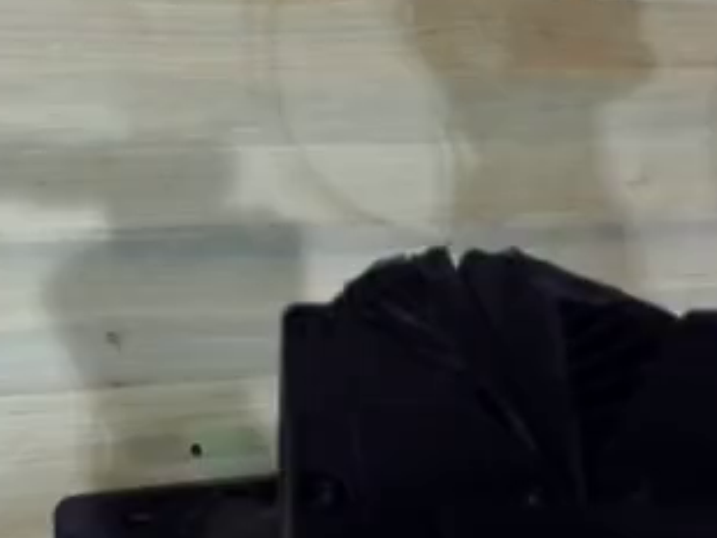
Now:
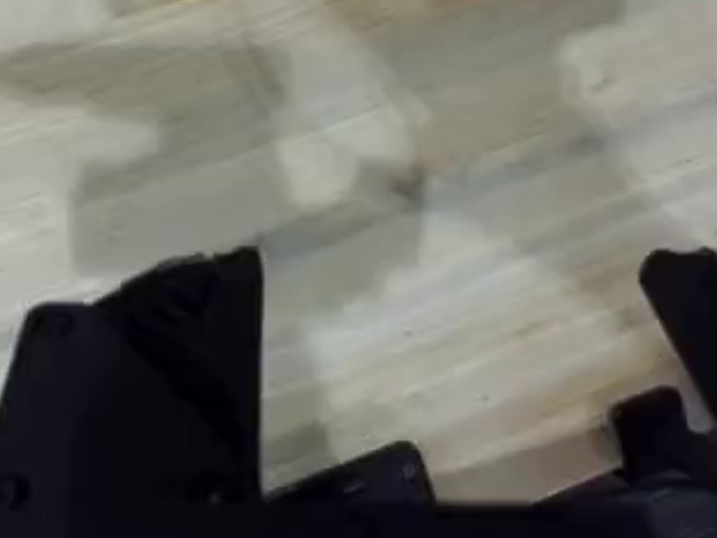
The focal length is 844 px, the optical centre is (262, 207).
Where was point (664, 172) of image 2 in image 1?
[676, 279]
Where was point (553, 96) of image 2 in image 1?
[592, 179]
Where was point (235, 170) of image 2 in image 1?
[296, 157]
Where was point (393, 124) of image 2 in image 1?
[445, 160]
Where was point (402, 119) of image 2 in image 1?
[454, 159]
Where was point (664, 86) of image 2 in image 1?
[689, 201]
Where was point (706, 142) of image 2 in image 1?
[715, 263]
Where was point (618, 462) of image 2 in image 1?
out of view
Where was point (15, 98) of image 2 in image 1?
[120, 30]
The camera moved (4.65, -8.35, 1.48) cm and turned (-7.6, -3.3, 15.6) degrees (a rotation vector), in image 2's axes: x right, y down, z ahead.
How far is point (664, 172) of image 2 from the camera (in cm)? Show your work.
Same point in image 1: (676, 279)
Lens distortion: small
Without the rotation = (676, 279) rotated by (7.6, 3.3, -15.6) degrees = (729, 44)
Disparity in y = 44 - 172 = -128 px
Pixels from centre = 44 - 207 = -163 px
Depth = (focal length * move down - pixels from centre * move ahead) / disparity = (844 * (-8.35) - (-163) * 1.48) / (-128) = (-7047.4 - (-241.24)) / (-128) = -6806.16 / (-128) = 53.2 cm
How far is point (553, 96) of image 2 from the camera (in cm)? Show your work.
Same point in image 1: (592, 179)
Lens distortion: small
Without the rotation = (592, 179) rotated by (7.6, 3.3, -15.6) degrees = (620, -34)
Disparity in y = -34 - 96 = -130 px
Pixels from centre = -34 - 207 = -241 px
Depth = (focal length * move down - pixels from centre * move ahead) / disparity = (844 * (-8.35) - (-241) * 1.48) / (-130) = (-7047.4 - (-356.68)) / (-130) = -6690.72 / (-130) = 51.5 cm
